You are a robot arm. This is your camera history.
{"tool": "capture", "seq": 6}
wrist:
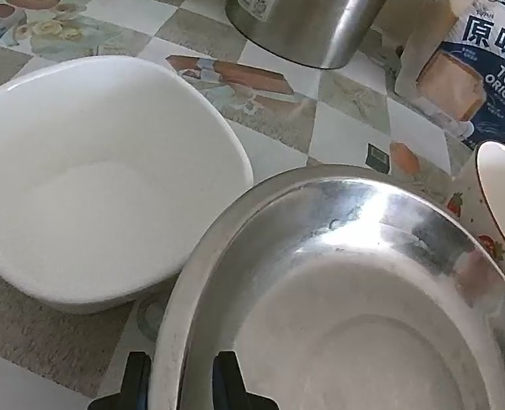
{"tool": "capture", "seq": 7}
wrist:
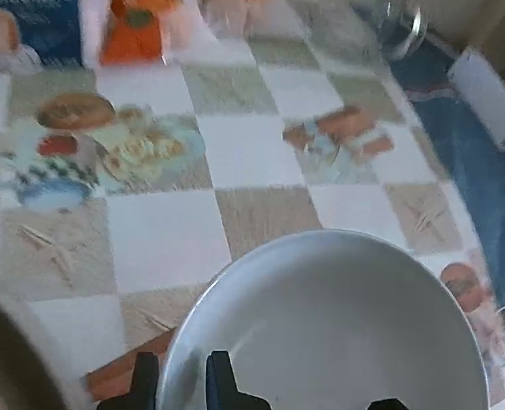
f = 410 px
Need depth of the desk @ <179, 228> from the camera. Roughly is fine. The z-distance from the camera to the desk @ <179, 228> is 0.24 metres.
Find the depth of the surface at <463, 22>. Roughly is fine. The surface at <463, 22> lies at roughly 0.53 metres from the camera.
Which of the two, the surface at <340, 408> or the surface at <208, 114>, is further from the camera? Of the surface at <340, 408> and the surface at <208, 114>, the one farther from the camera is the surface at <208, 114>.
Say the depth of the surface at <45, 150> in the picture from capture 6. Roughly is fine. Along the camera's viewing axis, the surface at <45, 150> in the picture from capture 6 is 0.18 metres out.
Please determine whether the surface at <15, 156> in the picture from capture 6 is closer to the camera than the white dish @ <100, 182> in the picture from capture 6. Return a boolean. True
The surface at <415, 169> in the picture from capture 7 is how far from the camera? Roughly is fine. The camera sees the surface at <415, 169> in the picture from capture 7 at a depth of 0.33 metres.
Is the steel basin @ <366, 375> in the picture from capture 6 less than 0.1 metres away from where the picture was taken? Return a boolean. False
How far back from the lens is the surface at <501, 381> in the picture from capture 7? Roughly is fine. Looking through the camera, the surface at <501, 381> in the picture from capture 7 is about 0.25 metres away.
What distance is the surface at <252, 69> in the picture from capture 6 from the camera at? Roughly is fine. The surface at <252, 69> in the picture from capture 6 appears at a camera distance of 0.31 metres.
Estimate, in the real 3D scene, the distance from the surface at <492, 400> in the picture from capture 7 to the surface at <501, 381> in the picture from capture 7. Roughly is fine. In the real scene, the surface at <492, 400> in the picture from capture 7 and the surface at <501, 381> in the picture from capture 7 are separated by 0.02 metres, point to point.
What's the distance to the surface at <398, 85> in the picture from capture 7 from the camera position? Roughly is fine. The range from the camera to the surface at <398, 85> in the picture from capture 7 is 0.39 metres.
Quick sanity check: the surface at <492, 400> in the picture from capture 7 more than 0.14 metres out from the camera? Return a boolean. True
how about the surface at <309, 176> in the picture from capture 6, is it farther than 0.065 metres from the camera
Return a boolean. True
